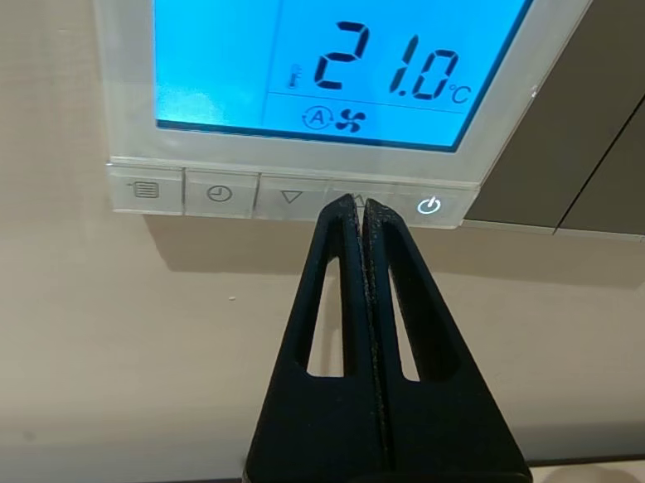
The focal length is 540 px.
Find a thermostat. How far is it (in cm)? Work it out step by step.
Position in the image: (327, 54)
Edge pixels: (102, 77), (545, 77)
Size in the image = 545 − 102 = 443 px
Physical size ≈ 8.6 cm
Distance from the camera = focal length × physical size ÷ size in the image = 540 × 8.6 ÷ 443 = 10.5 cm
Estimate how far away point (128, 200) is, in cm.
12.1
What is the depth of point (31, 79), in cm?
11.5
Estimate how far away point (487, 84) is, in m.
0.109
